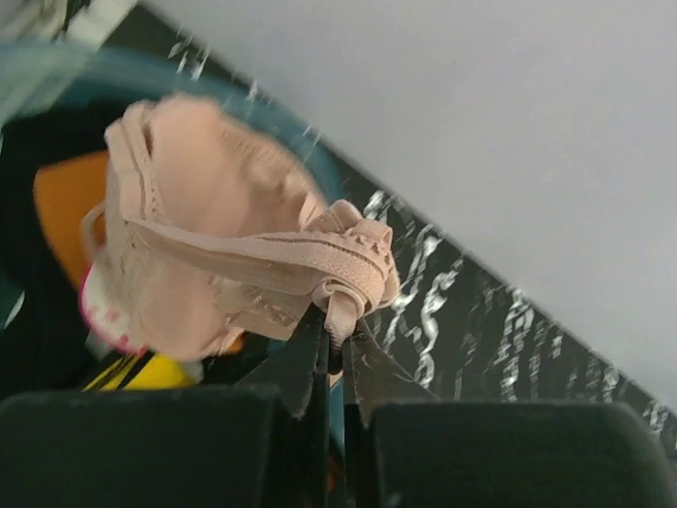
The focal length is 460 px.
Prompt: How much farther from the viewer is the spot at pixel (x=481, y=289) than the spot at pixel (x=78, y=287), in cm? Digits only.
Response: 30.2

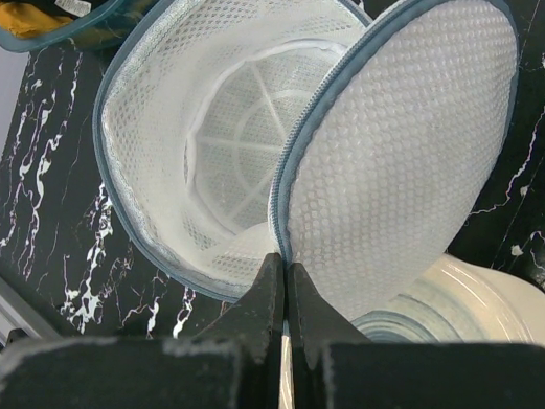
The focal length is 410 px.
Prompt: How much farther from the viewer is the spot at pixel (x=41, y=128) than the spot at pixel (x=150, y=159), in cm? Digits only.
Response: 30.9

